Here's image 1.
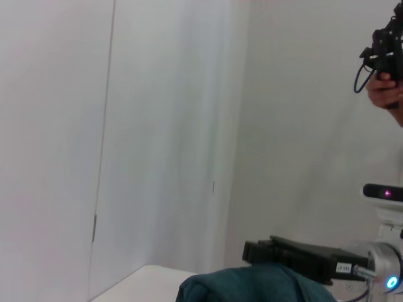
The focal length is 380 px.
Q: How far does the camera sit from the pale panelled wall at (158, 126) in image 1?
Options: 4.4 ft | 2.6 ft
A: 2.6 ft
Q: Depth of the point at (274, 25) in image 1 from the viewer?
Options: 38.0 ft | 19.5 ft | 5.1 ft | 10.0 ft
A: 5.1 ft
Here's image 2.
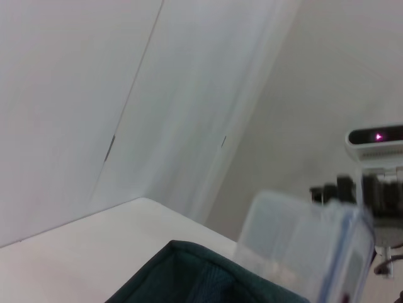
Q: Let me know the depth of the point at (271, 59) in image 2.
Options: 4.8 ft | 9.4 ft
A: 4.8 ft
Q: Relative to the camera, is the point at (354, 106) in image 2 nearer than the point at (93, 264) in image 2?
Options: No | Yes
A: No
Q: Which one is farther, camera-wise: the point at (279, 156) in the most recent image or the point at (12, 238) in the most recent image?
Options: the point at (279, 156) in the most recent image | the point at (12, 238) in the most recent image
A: the point at (279, 156) in the most recent image
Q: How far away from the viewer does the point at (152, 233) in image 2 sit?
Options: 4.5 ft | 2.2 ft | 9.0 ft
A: 2.2 ft
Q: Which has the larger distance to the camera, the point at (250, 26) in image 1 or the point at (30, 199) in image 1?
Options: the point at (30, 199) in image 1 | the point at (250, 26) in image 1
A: the point at (250, 26) in image 1
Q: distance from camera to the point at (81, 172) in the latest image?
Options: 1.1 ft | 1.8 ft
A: 1.8 ft
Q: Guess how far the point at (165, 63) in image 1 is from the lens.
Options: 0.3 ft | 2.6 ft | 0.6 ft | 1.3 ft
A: 2.6 ft
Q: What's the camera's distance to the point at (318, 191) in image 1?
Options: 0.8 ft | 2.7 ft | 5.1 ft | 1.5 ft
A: 5.1 ft
